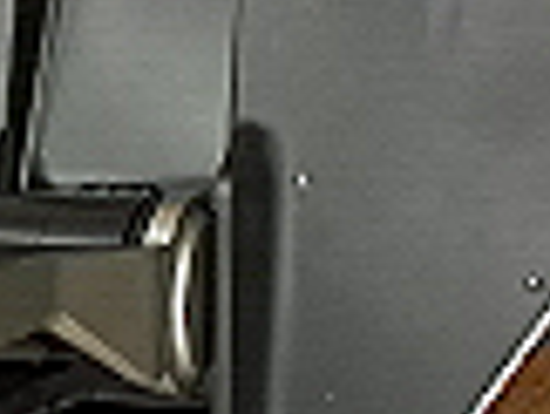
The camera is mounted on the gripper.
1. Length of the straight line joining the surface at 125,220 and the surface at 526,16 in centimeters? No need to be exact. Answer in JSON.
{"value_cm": 27}
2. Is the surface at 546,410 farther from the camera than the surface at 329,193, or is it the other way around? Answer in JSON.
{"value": "surface at 546,410"}
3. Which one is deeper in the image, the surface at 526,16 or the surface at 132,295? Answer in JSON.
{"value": "surface at 526,16"}
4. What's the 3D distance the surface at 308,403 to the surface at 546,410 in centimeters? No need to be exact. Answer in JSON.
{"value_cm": 36}
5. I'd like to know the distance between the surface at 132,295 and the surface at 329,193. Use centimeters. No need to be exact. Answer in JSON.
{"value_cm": 15}
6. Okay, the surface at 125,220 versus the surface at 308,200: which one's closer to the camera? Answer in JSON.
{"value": "surface at 125,220"}
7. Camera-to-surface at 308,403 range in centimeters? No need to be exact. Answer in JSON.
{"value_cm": 38}
